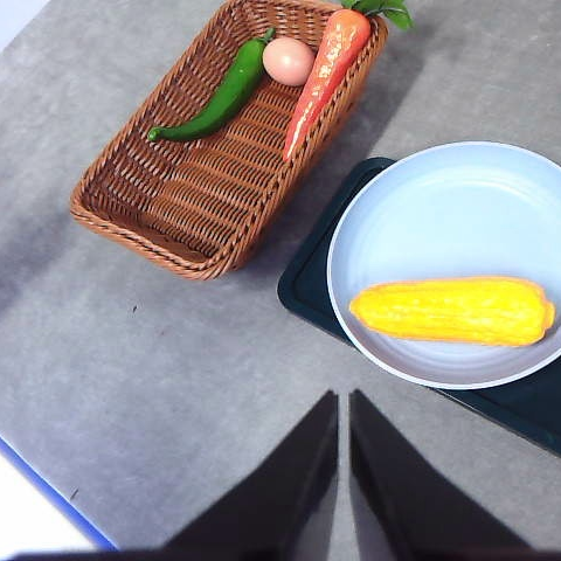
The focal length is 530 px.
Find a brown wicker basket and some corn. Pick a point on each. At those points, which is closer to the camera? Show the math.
Brown wicker basket: at (193, 205), depth ≈ 50.4 cm
Corn: at (489, 310), depth ≈ 34.2 cm
Comparison: 34.2 < 50.4
Answer: corn
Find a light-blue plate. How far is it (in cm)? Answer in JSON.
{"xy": [463, 209], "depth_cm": 42.6}
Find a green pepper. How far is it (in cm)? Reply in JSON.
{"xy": [242, 78], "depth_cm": 52.7}
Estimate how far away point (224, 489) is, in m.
0.384
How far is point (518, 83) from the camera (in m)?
0.480
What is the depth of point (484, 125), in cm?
47.0
